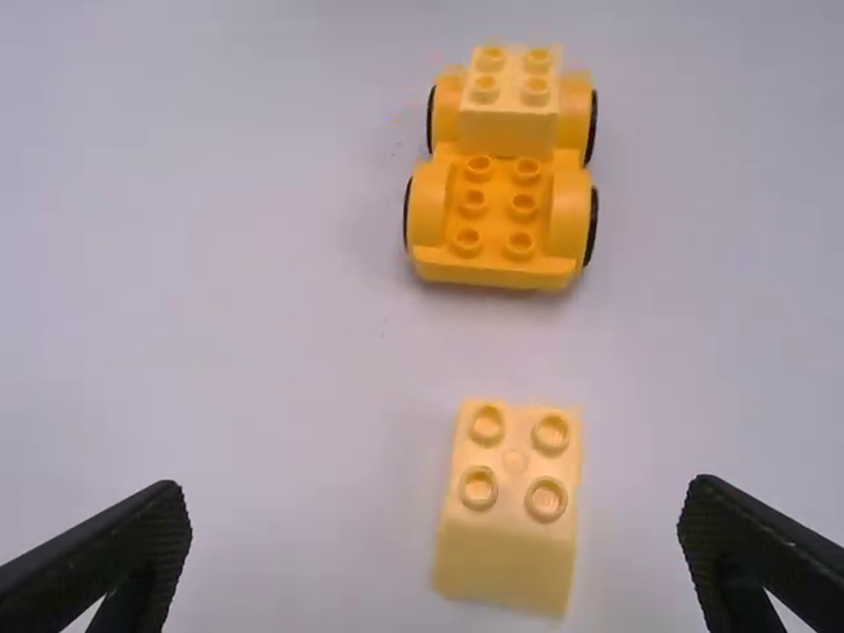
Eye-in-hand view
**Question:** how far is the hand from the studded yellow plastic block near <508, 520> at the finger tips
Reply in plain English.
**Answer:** Measured from the fingertips, the studded yellow plastic block near <508, 520> is 3.2 centimetres away.

